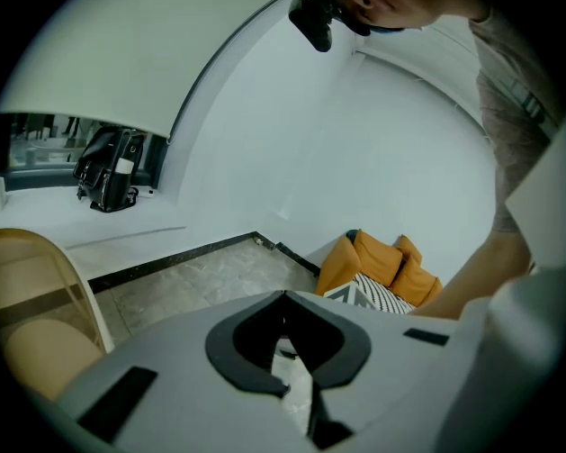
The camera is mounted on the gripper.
Between the surface at (339, 112) and the surface at (378, 286), the more distant from the lens is the surface at (339, 112).
From the camera's viewpoint, the closer of the surface at (300, 197) and the surface at (252, 99) is the surface at (252, 99).
Of the two, the surface at (409, 200) and the surface at (157, 229), the farther is the surface at (409, 200).
The surface at (247, 109) appears at a camera distance of 53.3 centimeters.
The Euclidean distance from the surface at (157, 229) to the surface at (378, 286) measures 143.8 centimeters.
